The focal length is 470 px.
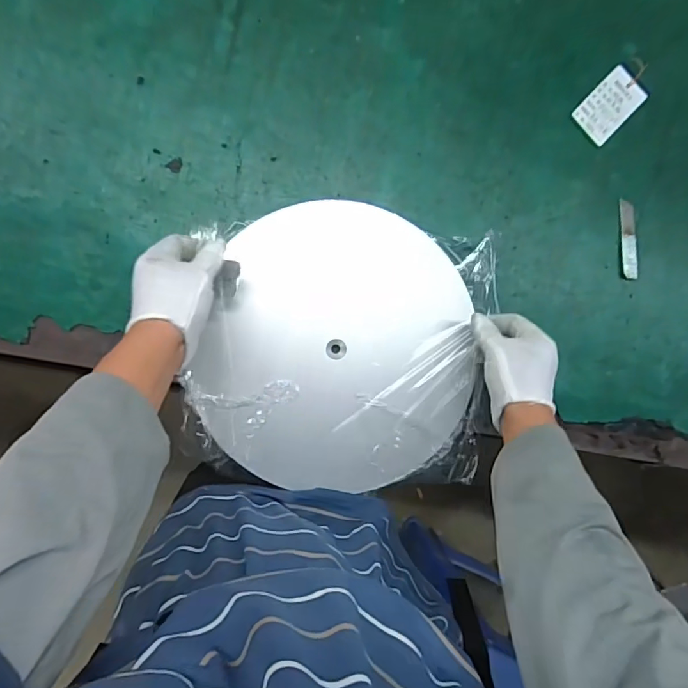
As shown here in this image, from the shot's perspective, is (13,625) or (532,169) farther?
(532,169)

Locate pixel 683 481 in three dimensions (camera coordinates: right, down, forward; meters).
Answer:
(1.064, 0.431, 1.483)

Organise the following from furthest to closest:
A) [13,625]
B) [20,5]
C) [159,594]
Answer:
[20,5] → [159,594] → [13,625]

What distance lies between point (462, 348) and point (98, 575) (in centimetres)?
39.4

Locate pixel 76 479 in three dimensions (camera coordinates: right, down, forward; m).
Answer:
(-0.165, 0.084, 0.293)

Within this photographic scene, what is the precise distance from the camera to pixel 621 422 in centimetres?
59.3

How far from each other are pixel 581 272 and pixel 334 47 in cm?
39.3

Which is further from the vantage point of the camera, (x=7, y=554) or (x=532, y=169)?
(x=532, y=169)

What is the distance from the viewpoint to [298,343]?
542 millimetres

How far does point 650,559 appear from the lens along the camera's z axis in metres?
1.440

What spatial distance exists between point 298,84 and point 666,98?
43.4 centimetres

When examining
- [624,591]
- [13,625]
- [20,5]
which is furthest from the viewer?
[20,5]

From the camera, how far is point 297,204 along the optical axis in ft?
1.738

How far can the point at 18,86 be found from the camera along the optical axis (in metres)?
0.495

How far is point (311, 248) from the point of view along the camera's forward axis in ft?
1.755

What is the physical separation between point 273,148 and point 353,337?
9.11 inches

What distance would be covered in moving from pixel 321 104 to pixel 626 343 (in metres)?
0.466

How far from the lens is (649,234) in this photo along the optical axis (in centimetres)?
58.0

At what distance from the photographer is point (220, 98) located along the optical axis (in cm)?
52.4

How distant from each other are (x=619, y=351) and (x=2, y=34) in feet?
2.541

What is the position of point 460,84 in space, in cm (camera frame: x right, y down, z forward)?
(13.3, -29.8, 54.3)

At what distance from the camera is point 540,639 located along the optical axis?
12.74 inches

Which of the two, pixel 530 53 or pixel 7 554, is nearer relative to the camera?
pixel 7 554
